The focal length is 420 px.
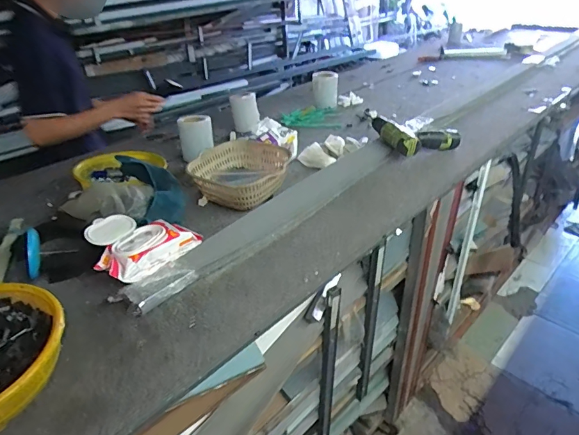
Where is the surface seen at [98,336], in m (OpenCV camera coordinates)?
(-0.268, 0.167, 0.594)

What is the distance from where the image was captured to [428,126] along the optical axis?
4.017 ft

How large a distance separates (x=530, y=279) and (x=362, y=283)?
1.713 meters

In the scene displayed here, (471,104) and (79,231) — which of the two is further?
(471,104)

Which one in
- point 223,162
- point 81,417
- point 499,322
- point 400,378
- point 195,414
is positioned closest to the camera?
point 81,417

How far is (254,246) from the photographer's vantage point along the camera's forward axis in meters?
0.784

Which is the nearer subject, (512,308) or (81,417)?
(81,417)

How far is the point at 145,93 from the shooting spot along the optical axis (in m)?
1.216

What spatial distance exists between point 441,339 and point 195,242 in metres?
1.121

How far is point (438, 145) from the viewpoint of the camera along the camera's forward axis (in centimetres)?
109.3

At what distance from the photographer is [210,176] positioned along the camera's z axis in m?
0.969

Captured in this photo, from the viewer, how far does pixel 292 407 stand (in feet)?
3.037

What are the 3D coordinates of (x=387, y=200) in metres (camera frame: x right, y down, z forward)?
(0.208, -0.036, 0.900)

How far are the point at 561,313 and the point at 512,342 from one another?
0.342m

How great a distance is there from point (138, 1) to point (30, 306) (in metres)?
1.958

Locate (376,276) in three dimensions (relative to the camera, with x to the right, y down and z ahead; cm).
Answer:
(19.6, 13.3, 95.8)

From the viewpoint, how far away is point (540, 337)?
192.4cm

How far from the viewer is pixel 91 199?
828mm

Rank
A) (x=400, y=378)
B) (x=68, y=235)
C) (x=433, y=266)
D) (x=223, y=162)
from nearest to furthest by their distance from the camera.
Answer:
(x=68, y=235) < (x=223, y=162) < (x=433, y=266) < (x=400, y=378)

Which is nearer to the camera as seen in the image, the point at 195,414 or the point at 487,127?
the point at 195,414

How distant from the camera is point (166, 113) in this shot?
2042 millimetres

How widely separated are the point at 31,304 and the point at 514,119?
4.301 feet

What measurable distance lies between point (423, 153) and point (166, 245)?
0.698 metres
